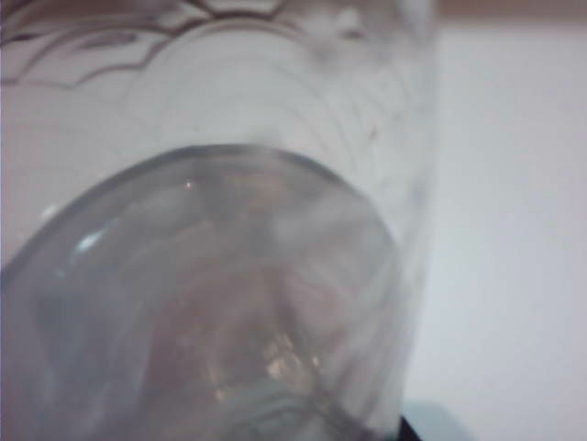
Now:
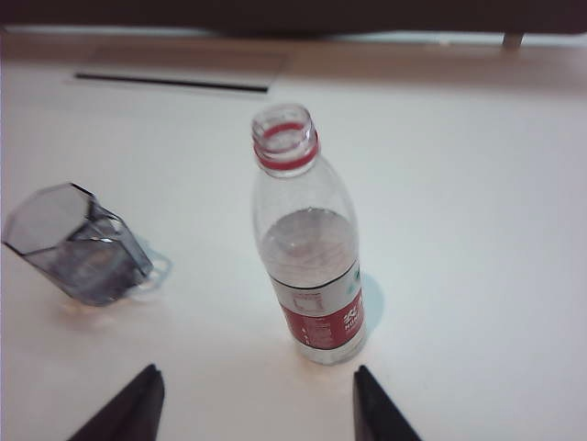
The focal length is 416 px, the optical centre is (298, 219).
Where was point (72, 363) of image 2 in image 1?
out of view
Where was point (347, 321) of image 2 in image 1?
out of view
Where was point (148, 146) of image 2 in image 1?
out of view
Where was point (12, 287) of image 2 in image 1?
out of view
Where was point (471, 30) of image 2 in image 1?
out of view
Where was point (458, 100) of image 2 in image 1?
[466, 40]
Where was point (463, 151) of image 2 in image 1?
[496, 114]
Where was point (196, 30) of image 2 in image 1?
out of view
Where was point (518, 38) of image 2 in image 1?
out of view
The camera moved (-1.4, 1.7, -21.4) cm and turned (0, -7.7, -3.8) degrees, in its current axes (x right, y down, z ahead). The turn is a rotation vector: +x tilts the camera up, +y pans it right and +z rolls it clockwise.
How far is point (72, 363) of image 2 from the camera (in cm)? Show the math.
Match in image 1: out of view, so can't triangulate
Depth: about 39.0 cm
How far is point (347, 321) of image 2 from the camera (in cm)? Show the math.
Match in image 1: out of view, so can't triangulate
Depth: about 29.8 cm
